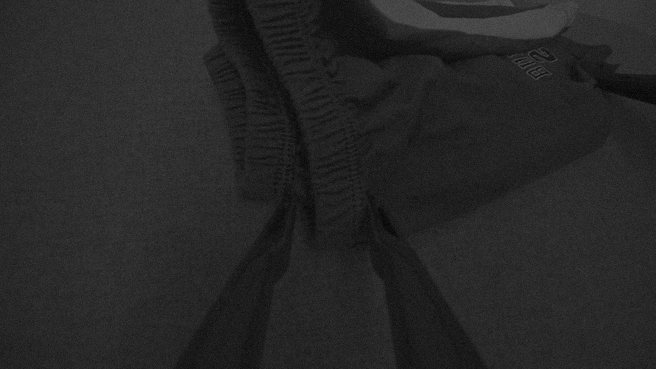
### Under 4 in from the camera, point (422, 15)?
No

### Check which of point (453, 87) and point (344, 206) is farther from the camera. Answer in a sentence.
Of point (453, 87) and point (344, 206), the one sitting further away is point (453, 87).

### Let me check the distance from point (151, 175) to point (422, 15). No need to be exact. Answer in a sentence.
In the real scene, point (151, 175) and point (422, 15) are separated by 7 in, point to point.

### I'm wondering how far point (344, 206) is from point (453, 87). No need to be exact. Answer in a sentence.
In the real scene, point (453, 87) and point (344, 206) are separated by 4 in, point to point.

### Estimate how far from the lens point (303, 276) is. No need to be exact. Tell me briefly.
Judging by eye, point (303, 276) is 4 in from the camera.

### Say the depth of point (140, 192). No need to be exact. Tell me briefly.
From the lens, point (140, 192) is about 4 in away.

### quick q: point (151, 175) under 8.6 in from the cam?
Yes

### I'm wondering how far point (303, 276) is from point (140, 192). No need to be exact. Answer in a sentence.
The direct distance between point (140, 192) and point (303, 276) works out to 3 in.

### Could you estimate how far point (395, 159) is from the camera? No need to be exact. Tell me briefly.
In camera coordinates, point (395, 159) has a depth of 4 in.

